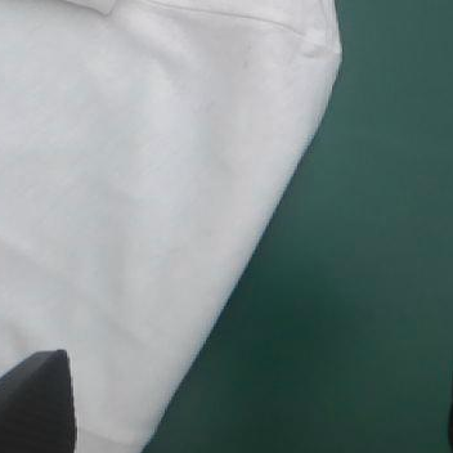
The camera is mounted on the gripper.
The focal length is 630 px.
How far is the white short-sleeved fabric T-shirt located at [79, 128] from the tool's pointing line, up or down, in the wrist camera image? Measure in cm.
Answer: Up 1.8cm
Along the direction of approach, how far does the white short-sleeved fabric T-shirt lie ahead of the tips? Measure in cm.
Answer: About 16.1cm
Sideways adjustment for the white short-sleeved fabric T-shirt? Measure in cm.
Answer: Left 7.4cm
